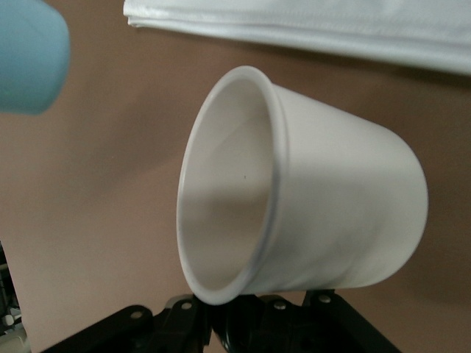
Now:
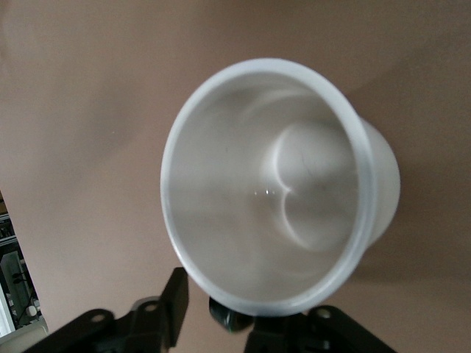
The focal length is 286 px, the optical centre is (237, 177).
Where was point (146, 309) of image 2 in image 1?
on the gripper
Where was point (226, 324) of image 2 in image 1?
moved
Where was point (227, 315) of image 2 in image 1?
moved
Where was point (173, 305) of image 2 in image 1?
on the gripper
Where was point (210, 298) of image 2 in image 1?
moved
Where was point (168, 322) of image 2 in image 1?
on the gripper
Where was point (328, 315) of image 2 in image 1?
on the gripper
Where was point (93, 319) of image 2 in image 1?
on the gripper
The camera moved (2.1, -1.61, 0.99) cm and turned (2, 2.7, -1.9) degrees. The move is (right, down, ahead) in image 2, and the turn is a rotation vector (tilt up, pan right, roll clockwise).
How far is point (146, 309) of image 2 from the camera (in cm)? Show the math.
Match in image 1: it moves with the camera, so can't triangulate
Depth by eye ≈ 11.4 cm
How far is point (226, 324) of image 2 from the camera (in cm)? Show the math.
Match in image 1: it moved, so can't triangulate
Depth by eye ≈ 14.1 cm
